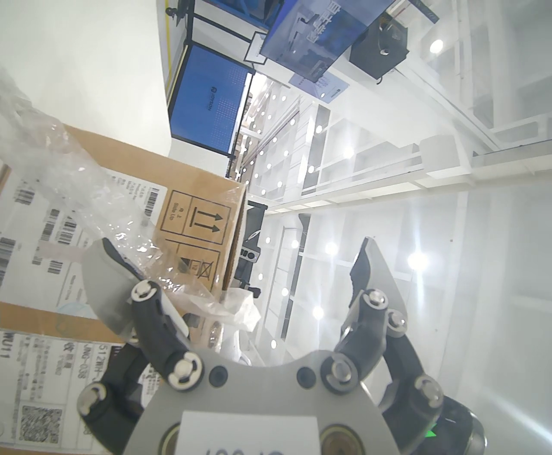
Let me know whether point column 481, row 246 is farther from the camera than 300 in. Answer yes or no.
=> No.
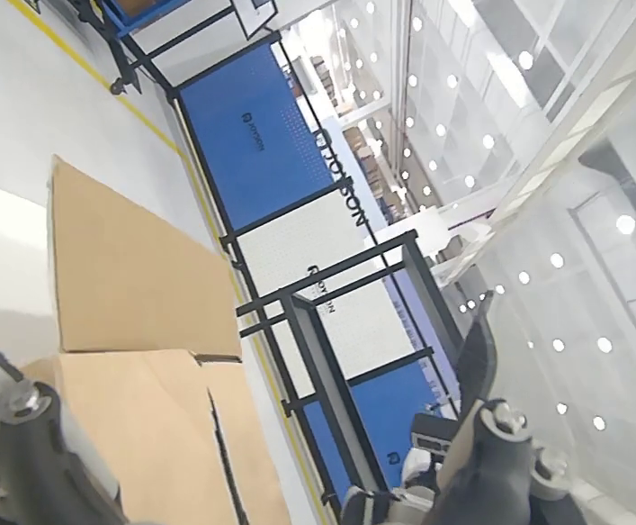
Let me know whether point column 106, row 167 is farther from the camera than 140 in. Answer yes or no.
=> No.
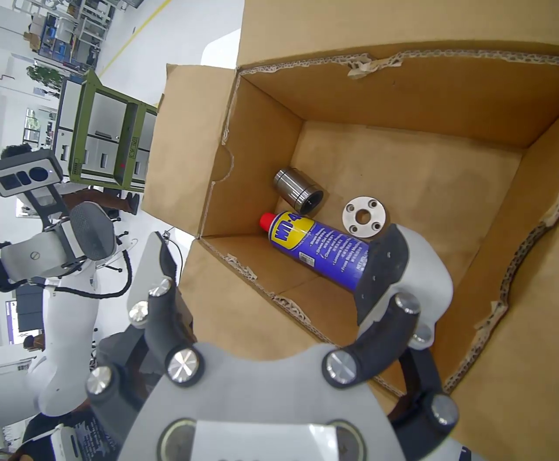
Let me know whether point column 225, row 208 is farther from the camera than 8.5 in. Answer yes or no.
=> Yes.
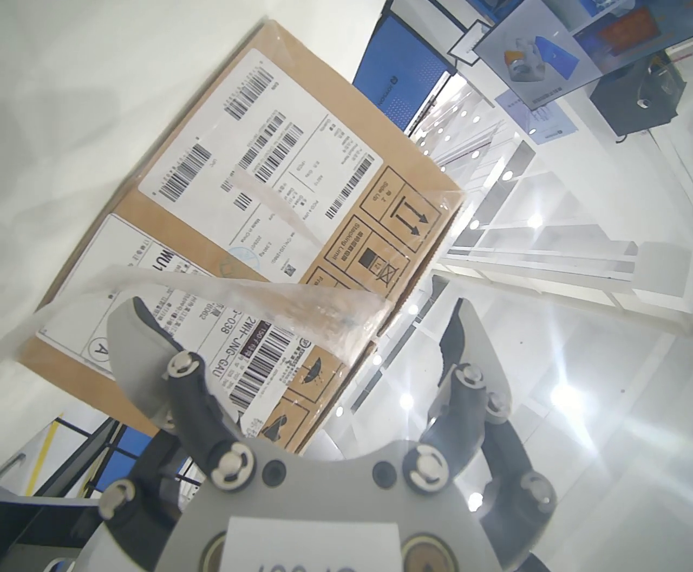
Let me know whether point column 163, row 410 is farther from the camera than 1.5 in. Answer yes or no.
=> Yes.
